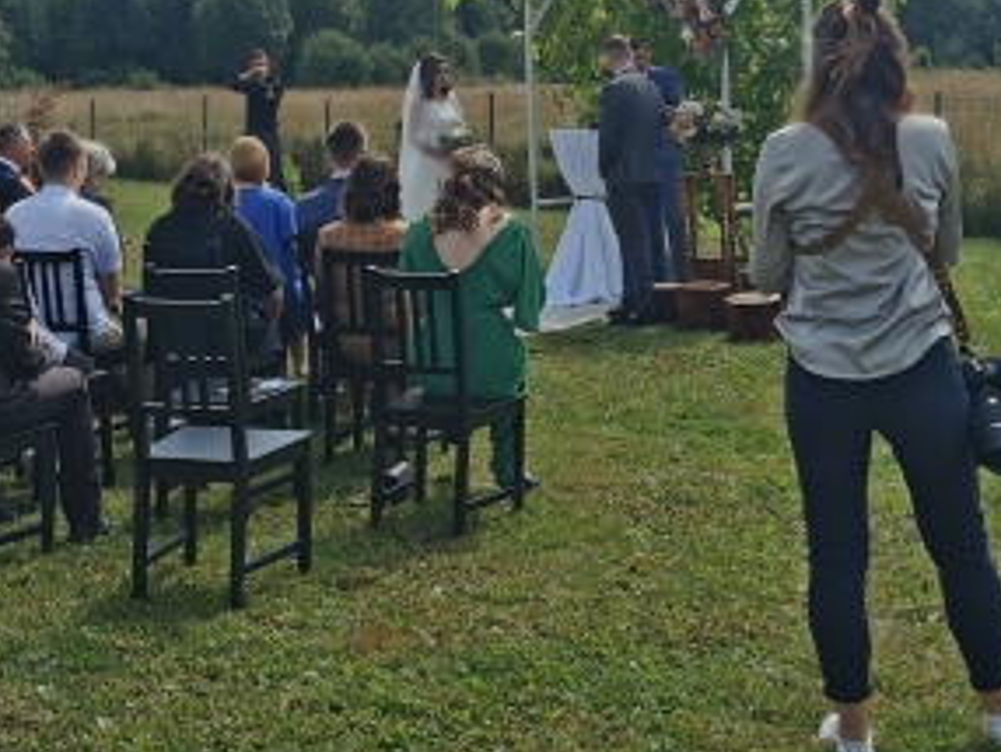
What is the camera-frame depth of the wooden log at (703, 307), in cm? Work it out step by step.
Edge pixels: (676, 289), (732, 289)
Real span across the view ≈ 33.5 cm
Apparent span = 732 - 676 = 56 px
Focal length ≈ 1720 px
Depth = focal length * real span / apparent span = 1720 * 33.5 / 56 = 1028.9 cm
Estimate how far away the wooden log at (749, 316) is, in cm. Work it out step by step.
Edge pixels: (724, 303), (781, 303)
Real span across the view ≈ 32.5 cm
Apparent span = 781 - 724 = 57 px
Depth = focal length * real span / apparent span = 1720 * 32.5 / 57 = 980.7 cm
